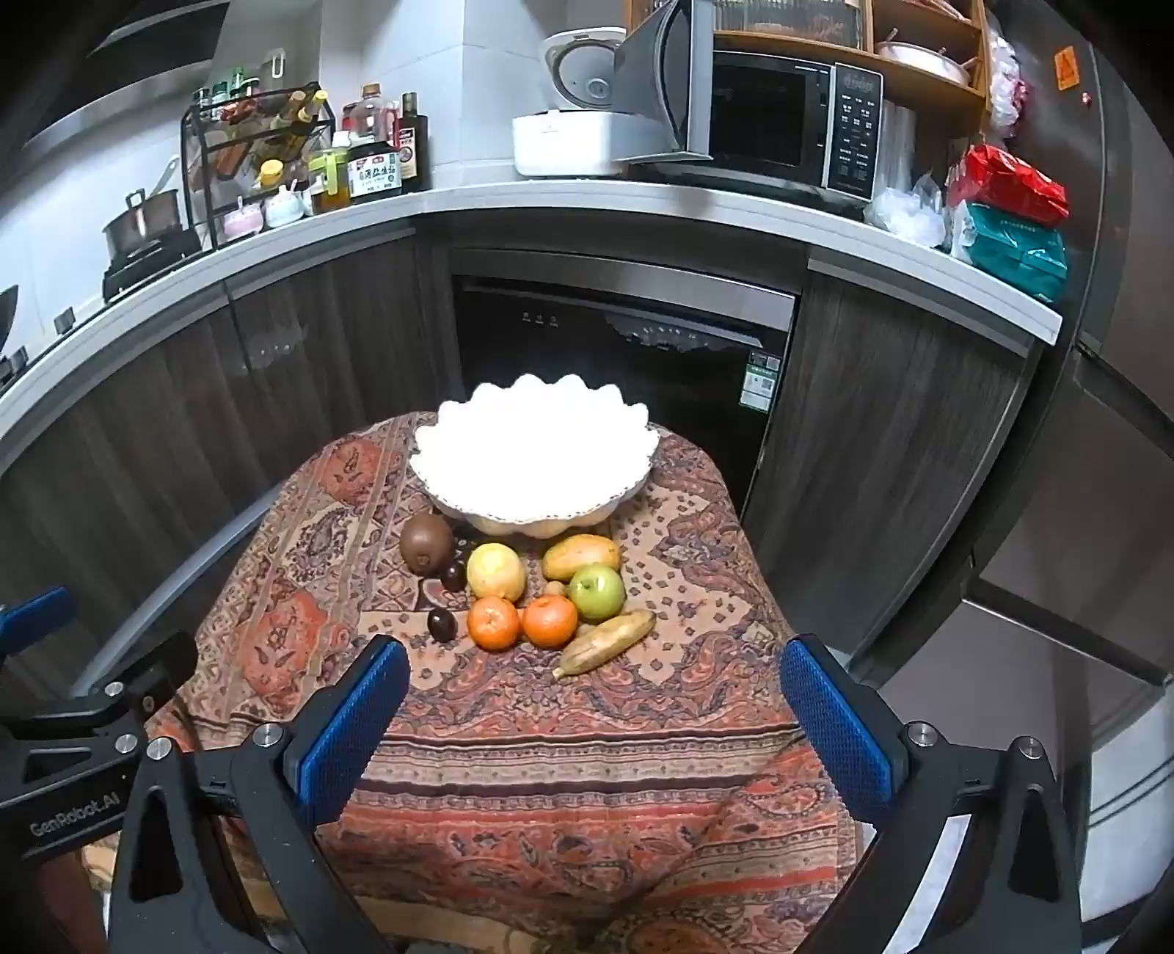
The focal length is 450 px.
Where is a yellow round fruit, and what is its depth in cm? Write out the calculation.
Pixel: (495, 571)
Endpoints: (467, 567), (525, 575)
Size in the image = √((525 − 467)² + (575 − 567)²) = 59 px
Real size ≈ 5.4 cm
Distance = focal length × real size ÷ size in the image = 450 × 5.4 ÷ 59 = 41.2 cm
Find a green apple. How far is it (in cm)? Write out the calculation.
Pixel: (596, 588)
Endpoints: (581, 568), (613, 616)
Size in the image = √((613 − 581)² + (616 − 568)²) = 58 px
Real size ≈ 5.0 cm
Distance = focal length × real size ÷ size in the image = 450 × 5.0 ÷ 58 = 38.8 cm
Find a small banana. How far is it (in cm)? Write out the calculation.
Pixel: (605, 641)
Endpoints: (553, 670), (653, 614)
Size in the image = √((653 − 553)² + (670 − 614)²) = 115 px
Real size ≈ 9.9 cm
Distance = focal length × real size ÷ size in the image = 450 × 9.9 ÷ 115 = 38.7 cm
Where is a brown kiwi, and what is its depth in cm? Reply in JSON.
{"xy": [425, 541], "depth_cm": 42.2}
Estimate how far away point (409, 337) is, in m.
0.76
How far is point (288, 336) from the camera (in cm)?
53.9
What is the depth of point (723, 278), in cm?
51.8
